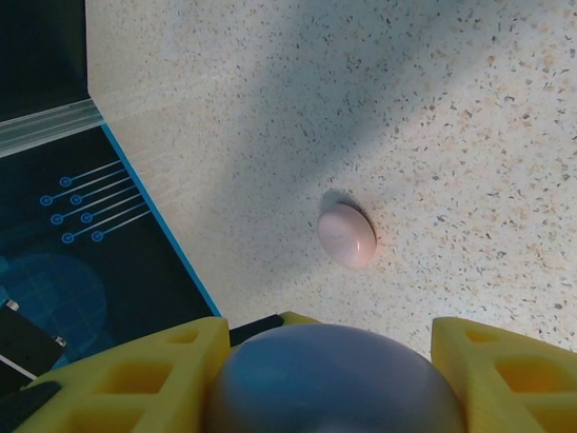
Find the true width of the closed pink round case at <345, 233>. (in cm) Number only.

4.7

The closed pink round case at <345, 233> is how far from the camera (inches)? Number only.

11.3

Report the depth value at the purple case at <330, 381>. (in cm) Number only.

6.7

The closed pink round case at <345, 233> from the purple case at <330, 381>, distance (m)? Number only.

0.220

